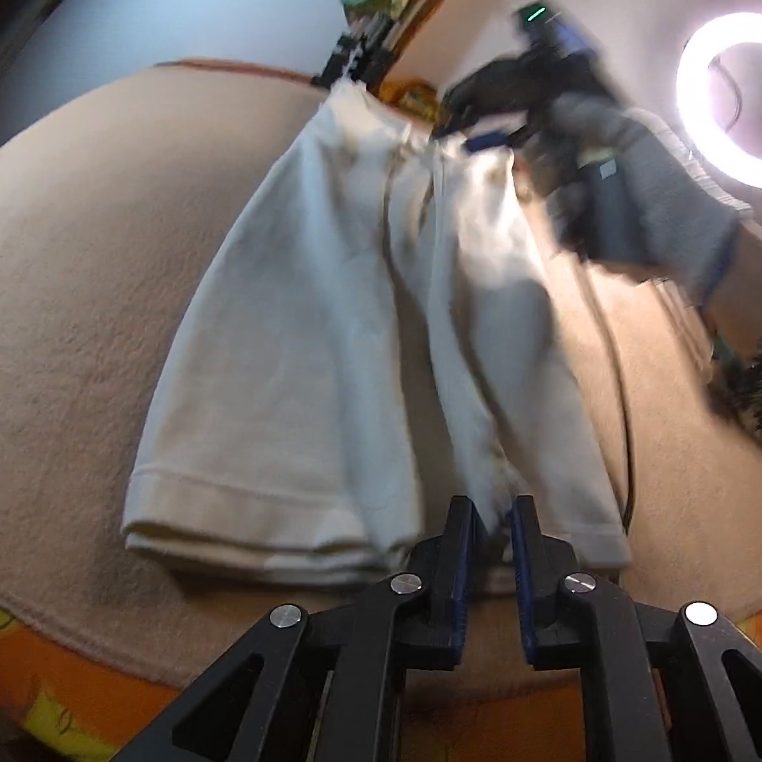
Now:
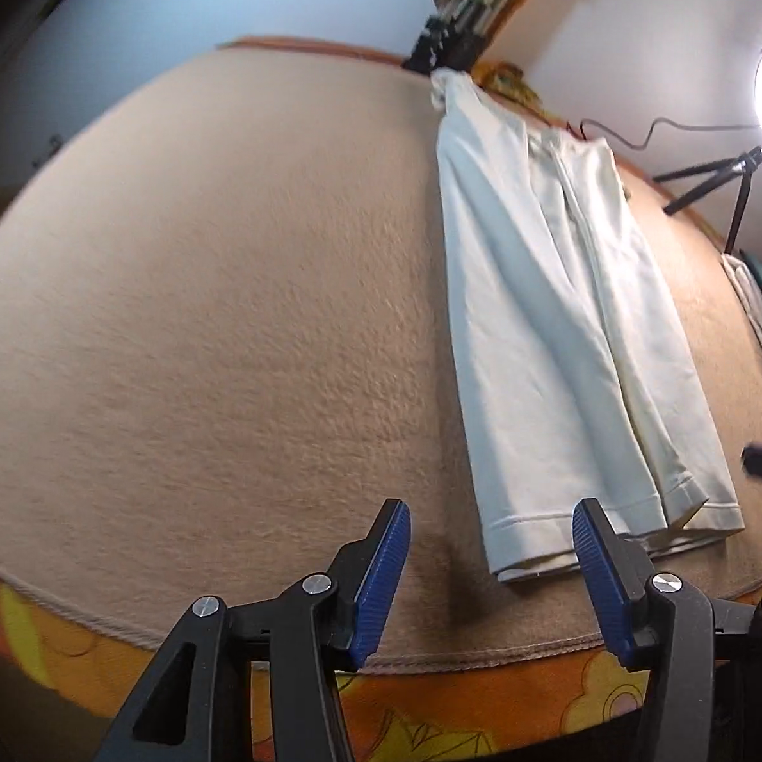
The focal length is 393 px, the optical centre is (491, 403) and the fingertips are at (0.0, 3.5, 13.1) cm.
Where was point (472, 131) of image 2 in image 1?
[333, 125]
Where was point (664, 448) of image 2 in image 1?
[474, 441]
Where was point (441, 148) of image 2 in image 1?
[293, 140]
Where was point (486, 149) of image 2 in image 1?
[341, 141]
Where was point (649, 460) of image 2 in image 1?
[437, 449]
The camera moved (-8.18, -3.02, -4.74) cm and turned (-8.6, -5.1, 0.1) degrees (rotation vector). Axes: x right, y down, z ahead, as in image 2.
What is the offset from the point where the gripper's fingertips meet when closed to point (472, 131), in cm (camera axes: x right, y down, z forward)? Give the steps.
Same point in image 1: (333, 125)
Lens distortion: too large to triangulate
Estimated depth ≈ 23.8 cm
Right of the camera ≈ -1.3 cm
Down from the camera ≈ -20.0 cm
Offset = (right, down, depth) - fingertips = (-1.3, -20.0, 23.8) - (0.0, 3.5, 13.1) = (-1.3, -23.5, 10.7) cm
If I closed now, would that point be between the fingertips? no
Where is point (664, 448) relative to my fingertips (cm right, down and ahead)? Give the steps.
Same point in image 1: (474, 441)
Lens distortion: too large to triangulate
Estimated depth ≈ 18.4 cm
Right of the camera ≈ 8.8 cm
Down from the camera ≈ 2.3 cm
Offset = (right, down, depth) - fingertips = (8.8, 2.3, 18.4) - (0.0, 3.5, 13.1) = (8.8, -1.2, 5.3) cm
If I closed now, would that point be between the fingertips? no
